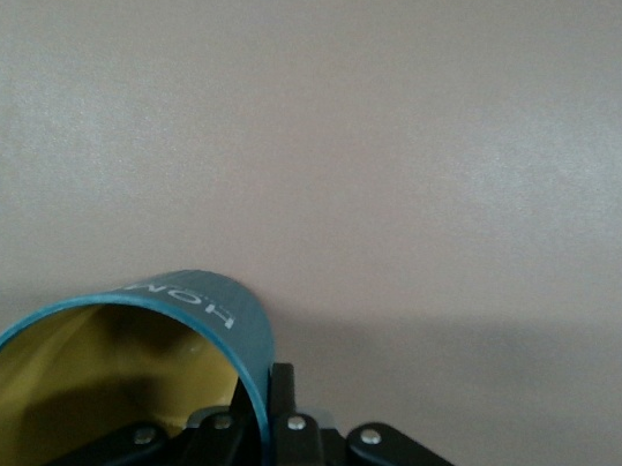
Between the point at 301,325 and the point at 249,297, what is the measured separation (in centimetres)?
2.9

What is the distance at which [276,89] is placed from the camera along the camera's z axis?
20.8 cm

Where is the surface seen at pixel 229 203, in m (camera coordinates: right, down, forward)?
(-0.038, -0.014, 0.207)

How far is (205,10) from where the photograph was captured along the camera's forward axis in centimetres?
20.7

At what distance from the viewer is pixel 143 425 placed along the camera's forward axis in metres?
0.115

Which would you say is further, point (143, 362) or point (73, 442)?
point (143, 362)

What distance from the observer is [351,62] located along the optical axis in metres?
0.211

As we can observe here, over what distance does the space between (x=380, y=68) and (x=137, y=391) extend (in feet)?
0.602

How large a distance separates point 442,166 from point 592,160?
0.074 meters

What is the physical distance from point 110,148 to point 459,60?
17.0 centimetres

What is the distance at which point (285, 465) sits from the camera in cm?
9.5

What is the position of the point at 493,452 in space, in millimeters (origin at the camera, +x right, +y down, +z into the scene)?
(86, 104, 213)

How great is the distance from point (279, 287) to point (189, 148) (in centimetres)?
7.7

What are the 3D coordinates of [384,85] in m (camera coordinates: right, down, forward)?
(0.035, -0.070, 0.211)

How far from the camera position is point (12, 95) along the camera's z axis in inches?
7.92

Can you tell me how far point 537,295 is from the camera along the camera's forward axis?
0.215 m

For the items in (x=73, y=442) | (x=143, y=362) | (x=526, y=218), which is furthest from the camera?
(x=526, y=218)

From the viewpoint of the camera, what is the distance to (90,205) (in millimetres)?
203

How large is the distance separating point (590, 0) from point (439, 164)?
0.110 meters

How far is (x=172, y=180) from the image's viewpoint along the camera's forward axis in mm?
205

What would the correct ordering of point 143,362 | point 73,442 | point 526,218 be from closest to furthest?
point 73,442, point 143,362, point 526,218

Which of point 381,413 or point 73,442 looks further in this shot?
point 381,413
